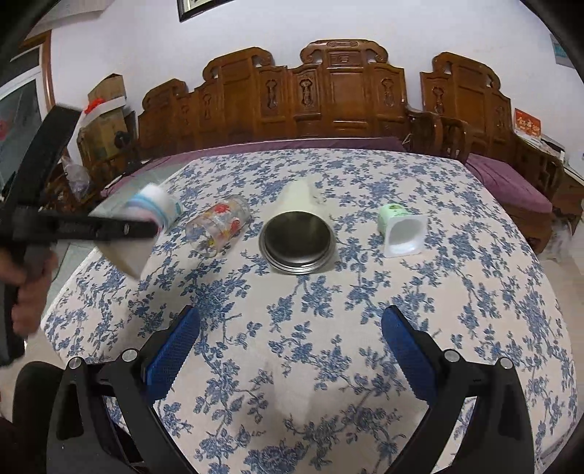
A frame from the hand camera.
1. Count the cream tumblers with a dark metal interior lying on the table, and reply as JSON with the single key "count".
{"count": 1}
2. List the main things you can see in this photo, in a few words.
Patterned tablecloth, tumbler, cups, clear plastic container, wooden bench, cardboard boxes, grippers
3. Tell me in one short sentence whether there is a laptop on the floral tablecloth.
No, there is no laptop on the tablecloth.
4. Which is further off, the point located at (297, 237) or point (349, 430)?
the point located at (297, 237)
